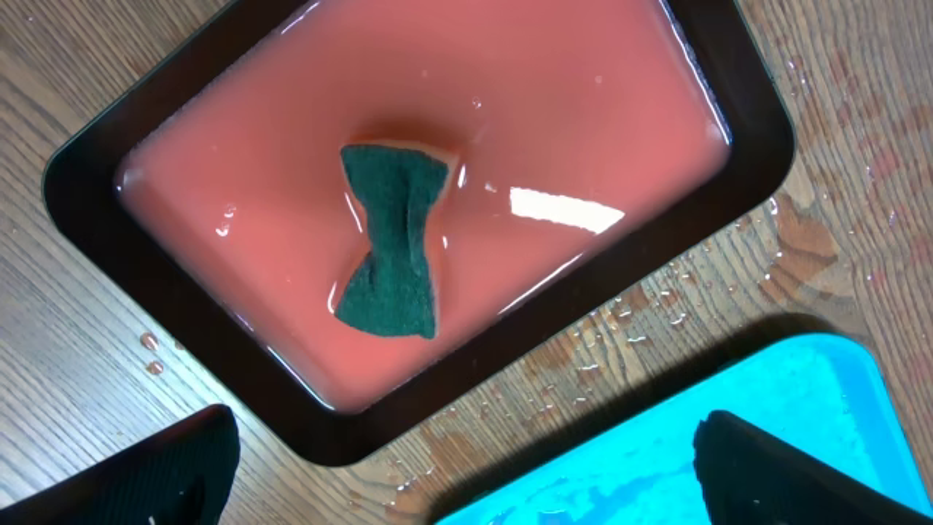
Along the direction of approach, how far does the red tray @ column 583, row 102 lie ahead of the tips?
It's 0.159m.
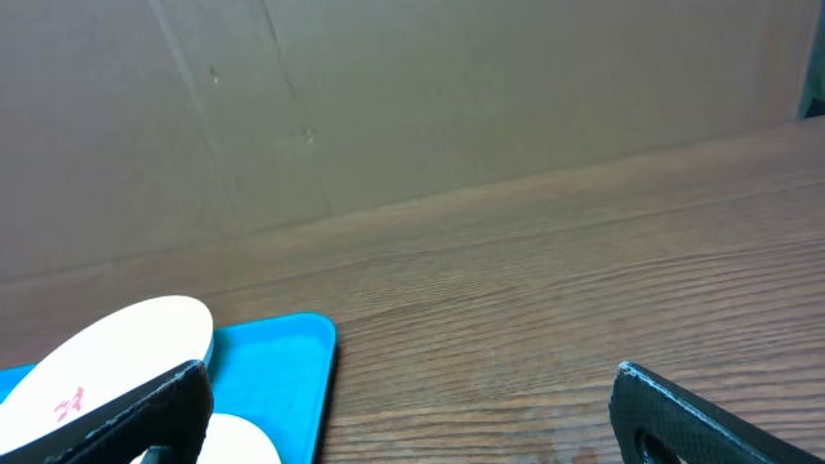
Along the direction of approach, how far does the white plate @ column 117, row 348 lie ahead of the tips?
It's 0.256m.
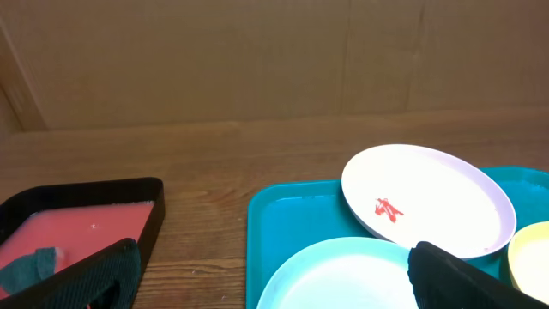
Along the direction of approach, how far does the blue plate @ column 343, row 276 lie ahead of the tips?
It's 0.117m.
